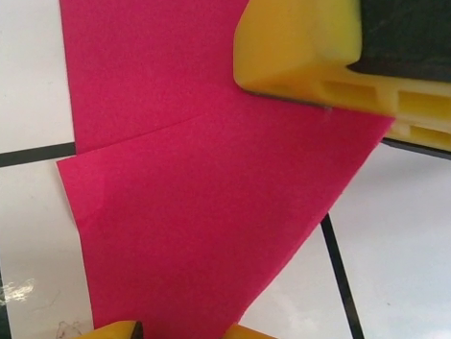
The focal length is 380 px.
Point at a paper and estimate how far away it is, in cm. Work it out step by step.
Location: (194, 208)
Opposite edges: (69, 199), (337, 196)
Size in the image = √((337 − 69)² + (199 − 196)²) = 268 px
Physical size ≈ 7.3 cm
Distance = focal length × physical size ÷ size in the image = 380 × 7.3 ÷ 268 = 10.4 cm
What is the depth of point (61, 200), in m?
0.107
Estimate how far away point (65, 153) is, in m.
0.109
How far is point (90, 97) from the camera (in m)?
0.112
